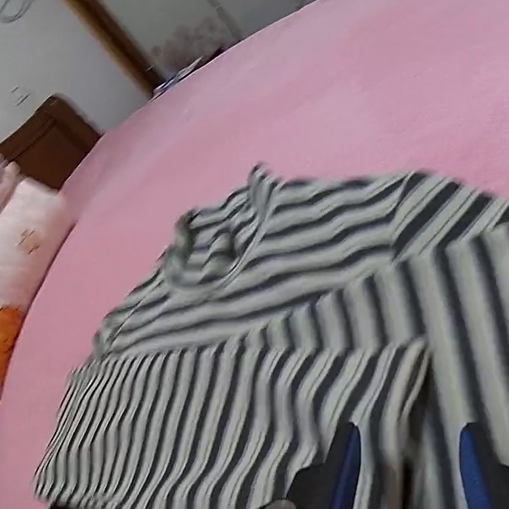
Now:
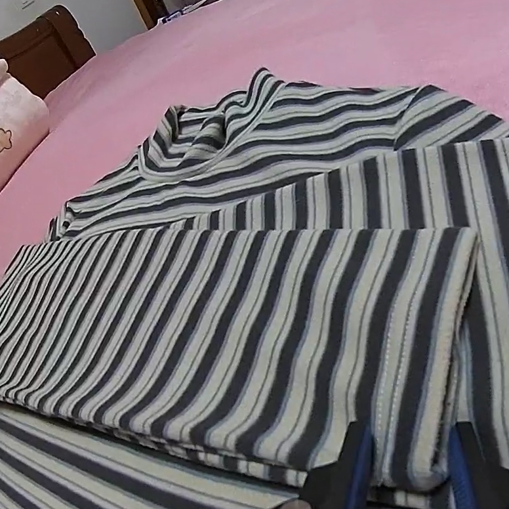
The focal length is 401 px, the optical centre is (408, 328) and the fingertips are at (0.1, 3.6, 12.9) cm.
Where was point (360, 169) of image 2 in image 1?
[362, 288]
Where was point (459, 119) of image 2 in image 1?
[450, 207]
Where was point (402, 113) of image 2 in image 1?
[394, 210]
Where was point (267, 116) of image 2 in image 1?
[270, 225]
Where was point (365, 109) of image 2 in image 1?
[359, 208]
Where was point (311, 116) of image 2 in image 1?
[309, 222]
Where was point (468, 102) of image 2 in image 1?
[457, 184]
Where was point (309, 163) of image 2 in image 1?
[316, 278]
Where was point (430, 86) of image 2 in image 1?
[418, 173]
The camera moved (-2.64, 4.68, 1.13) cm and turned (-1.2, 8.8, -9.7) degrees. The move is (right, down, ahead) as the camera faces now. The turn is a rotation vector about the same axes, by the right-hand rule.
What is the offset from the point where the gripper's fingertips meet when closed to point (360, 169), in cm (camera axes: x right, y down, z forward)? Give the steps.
Same point in image 1: (362, 288)
Lens distortion: too large to triangulate
Estimated depth ≈ 18.9 cm
Right of the camera ≈ -2.4 cm
Down from the camera ≈ -8.0 cm
From the fingertips = (right, down, depth) − fingertips = (-2.4, -8.0, 18.9) − (0.1, 3.6, 12.9) = (-2.5, -11.6, 6.0) cm
Between the fingers? no
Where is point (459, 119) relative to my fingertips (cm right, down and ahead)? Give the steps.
Same point in image 1: (450, 207)
Lens distortion: too large to triangulate
Estimated depth ≈ 19.5 cm
Right of the camera ≈ 2.7 cm
Down from the camera ≈ -11.4 cm
From the fingertips = (right, down, depth) − fingertips = (2.7, -11.4, 19.5) − (0.1, 3.6, 12.9) = (2.6, -15.0, 6.6) cm
Between the fingers? no
